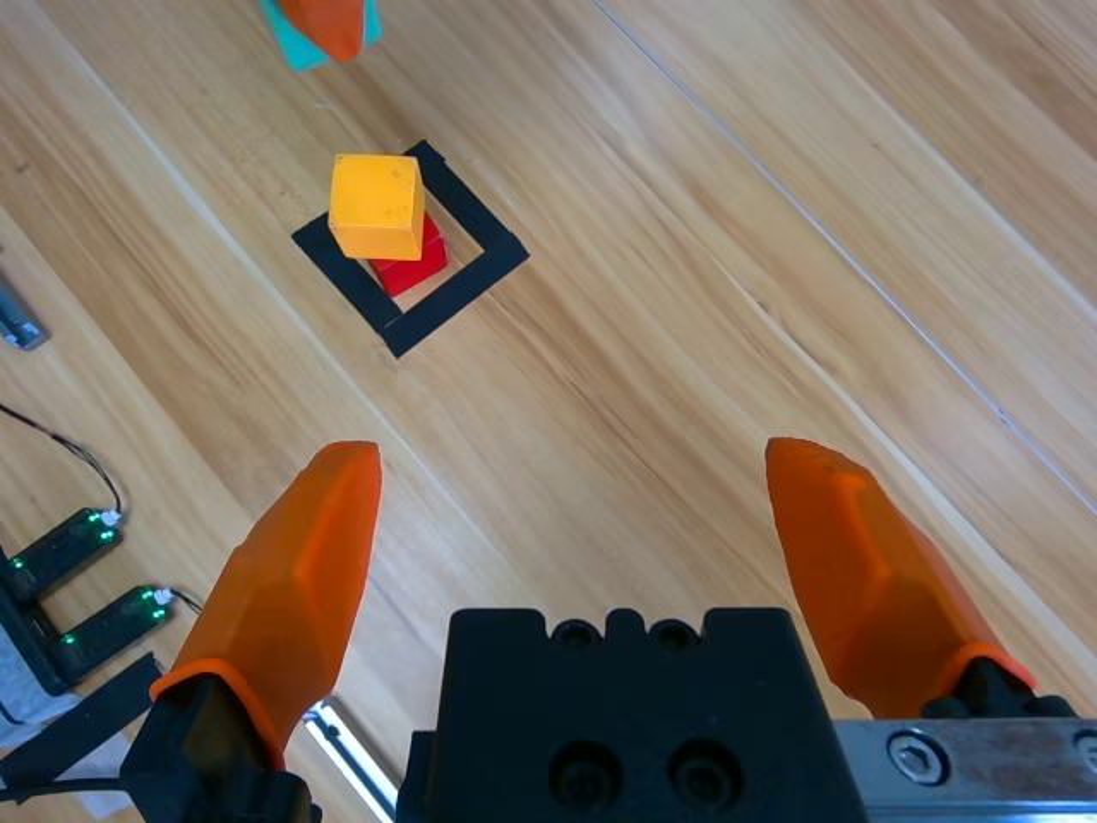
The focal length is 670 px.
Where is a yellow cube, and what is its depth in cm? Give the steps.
Pixel: (379, 196)
Opposite edges: (374, 257), (379, 156)
Span in pixels = sqrt((379 - 374)^2 + (257 - 156)^2) = 101 px
True span: about 4.9 cm
Distance = focal length * true span / span in pixels = 670 * 4.9 / 101 = 32.5 cm
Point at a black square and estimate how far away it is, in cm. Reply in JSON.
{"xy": [401, 330], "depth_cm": 39.7}
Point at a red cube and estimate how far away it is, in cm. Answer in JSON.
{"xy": [401, 275], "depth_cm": 38.7}
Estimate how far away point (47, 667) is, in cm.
33.3
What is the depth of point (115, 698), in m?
0.35
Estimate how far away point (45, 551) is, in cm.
34.8
